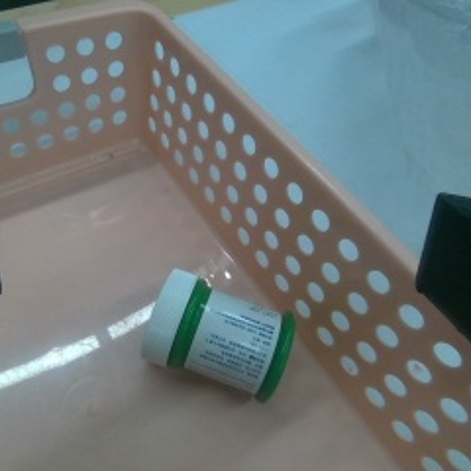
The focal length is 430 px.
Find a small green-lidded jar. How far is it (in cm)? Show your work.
Location: (216, 336)
Endpoints: (154, 311), (287, 360)
Apparent span = √((287 - 154)² + (360 - 311)²) = 142 px
Actual span ≈ 5.3 cm
Depth = focal length × actual span / apparent span = 430 × 5.3 / 142 = 16.0 cm
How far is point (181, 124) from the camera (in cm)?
22.0
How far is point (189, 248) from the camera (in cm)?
22.7
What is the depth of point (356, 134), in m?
0.288
